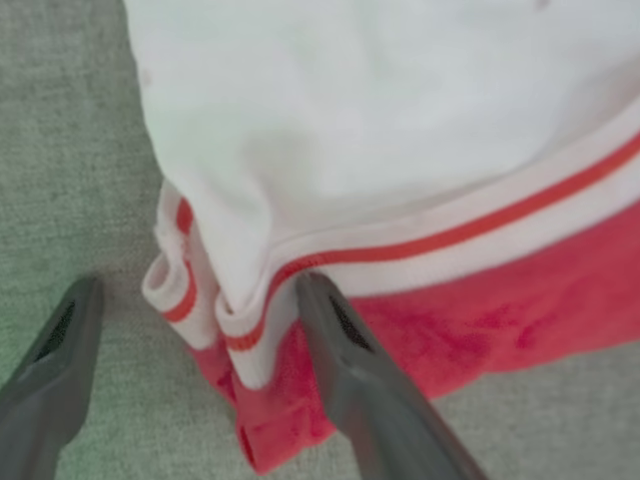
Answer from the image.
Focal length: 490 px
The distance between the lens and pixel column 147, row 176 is 101 millimeters.
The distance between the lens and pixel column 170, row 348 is 113 millimeters.
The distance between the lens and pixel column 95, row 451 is 117 millimeters.
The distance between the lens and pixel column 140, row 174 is 100 millimeters.
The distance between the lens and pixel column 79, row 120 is 95 millimeters.
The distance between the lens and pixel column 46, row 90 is 92 millimeters.
